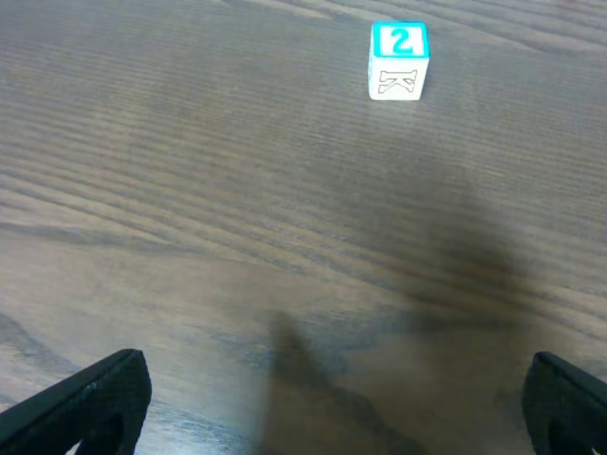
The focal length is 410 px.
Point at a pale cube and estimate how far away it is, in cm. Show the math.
Location: (398, 38)
Endpoints: (369, 60), (428, 60)
Size in the image = 428 - 369 = 59 px
Actual size: about 3.0 cm
Depth = focal length * actual size / size in the image = 410 * 3.0 / 59 = 20.8 cm
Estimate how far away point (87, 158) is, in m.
0.219
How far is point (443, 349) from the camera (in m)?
0.173
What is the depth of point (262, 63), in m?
0.252
